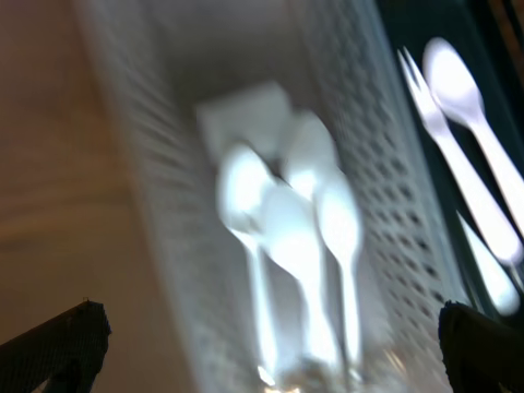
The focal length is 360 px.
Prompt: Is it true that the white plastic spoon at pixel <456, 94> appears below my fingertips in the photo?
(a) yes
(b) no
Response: b

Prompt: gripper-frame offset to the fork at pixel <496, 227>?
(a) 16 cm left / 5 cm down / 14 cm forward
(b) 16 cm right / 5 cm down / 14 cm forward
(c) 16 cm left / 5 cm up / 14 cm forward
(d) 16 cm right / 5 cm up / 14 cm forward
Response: b

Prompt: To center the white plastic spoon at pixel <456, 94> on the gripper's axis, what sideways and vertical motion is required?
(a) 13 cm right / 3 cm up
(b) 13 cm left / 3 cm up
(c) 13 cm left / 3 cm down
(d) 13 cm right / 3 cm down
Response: a

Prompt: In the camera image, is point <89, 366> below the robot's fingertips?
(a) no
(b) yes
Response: b

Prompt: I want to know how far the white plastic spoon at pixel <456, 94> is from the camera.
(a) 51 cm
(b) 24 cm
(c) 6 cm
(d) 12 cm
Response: b

